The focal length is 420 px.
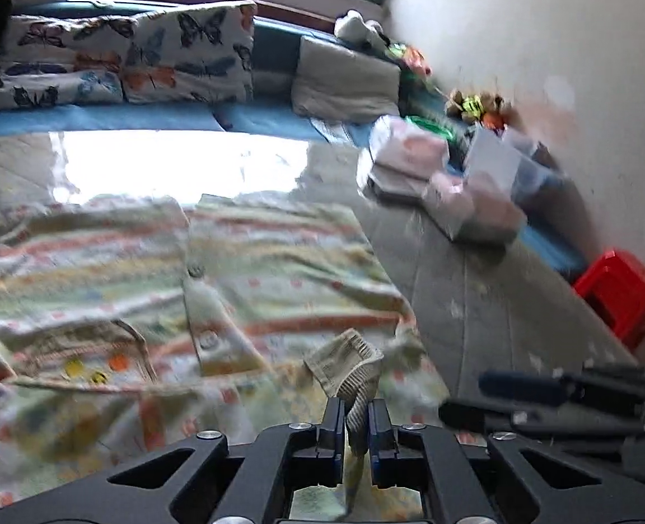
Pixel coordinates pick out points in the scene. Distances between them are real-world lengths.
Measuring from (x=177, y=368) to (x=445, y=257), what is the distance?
32.6 cm

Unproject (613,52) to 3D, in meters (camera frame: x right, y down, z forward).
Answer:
(1.294, -1.018, 1.387)

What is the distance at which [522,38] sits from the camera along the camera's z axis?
1.800 meters

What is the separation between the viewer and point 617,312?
3.920ft

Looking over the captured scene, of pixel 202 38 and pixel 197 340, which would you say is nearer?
pixel 197 340

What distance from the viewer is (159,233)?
0.330 meters

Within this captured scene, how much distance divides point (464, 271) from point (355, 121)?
64.69 inches

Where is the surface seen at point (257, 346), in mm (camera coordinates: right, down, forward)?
(-43, 55, 267)

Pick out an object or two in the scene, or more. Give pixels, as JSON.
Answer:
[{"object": "ribbed sleeve cuff", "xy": [350, 362]}]

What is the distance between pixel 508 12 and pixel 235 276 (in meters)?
2.348

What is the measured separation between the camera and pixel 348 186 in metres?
0.528

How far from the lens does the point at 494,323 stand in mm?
382

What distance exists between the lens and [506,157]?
0.524 metres

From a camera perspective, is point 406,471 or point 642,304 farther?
point 642,304

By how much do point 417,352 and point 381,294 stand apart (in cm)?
6.6

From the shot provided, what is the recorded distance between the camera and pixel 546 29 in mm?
1674

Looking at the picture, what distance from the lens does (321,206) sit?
17.32 inches
